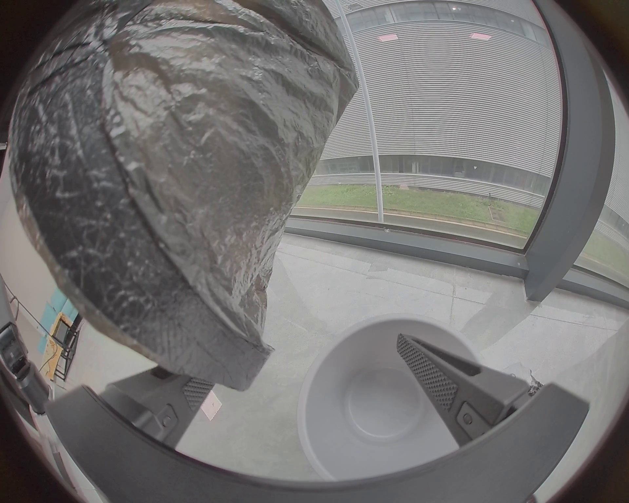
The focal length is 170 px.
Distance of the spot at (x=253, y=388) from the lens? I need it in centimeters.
37.0 centimeters.
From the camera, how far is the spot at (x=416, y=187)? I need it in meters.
0.451 meters.
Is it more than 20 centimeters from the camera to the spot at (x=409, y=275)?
Yes.
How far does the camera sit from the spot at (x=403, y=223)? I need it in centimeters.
56.2 centimeters.
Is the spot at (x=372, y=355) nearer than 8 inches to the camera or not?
No.
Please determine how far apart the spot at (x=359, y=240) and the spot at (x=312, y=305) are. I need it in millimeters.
294 millimeters.
